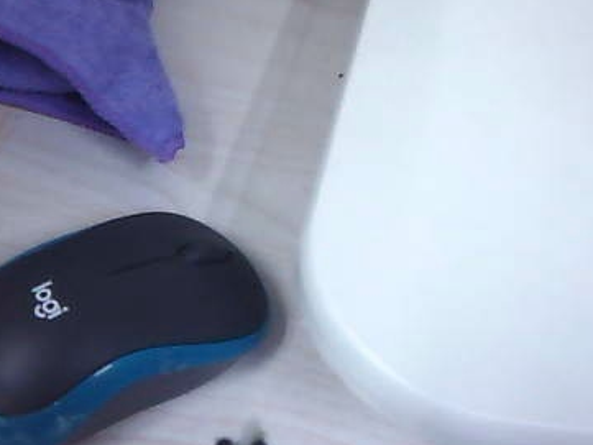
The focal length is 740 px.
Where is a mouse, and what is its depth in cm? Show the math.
Pixel: (99, 334)
Opposite edges: (50, 242), (131, 414)
Span in pixels = sqrt((131 - 50)^2 + (414 - 242)^2) = 190 px
Physical span: about 5.5 cm
Depth = focal length * physical span / span in pixels = 740 * 5.5 / 190 = 21.4 cm
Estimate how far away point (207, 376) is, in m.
0.218
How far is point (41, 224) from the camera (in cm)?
26.0
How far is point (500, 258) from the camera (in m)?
0.205
